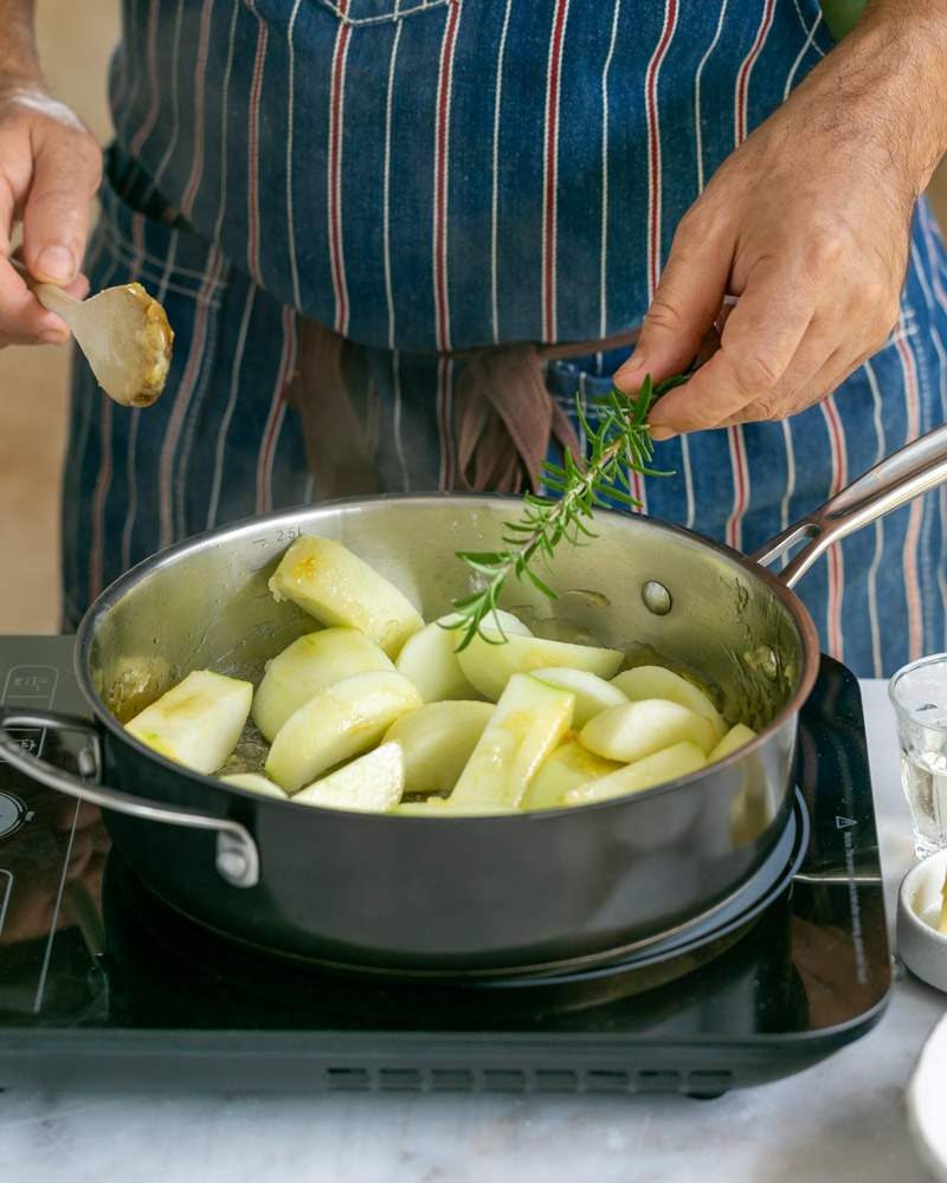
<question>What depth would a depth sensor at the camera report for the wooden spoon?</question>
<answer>925 millimeters</answer>
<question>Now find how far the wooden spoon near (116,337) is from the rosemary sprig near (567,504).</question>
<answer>192 millimeters</answer>
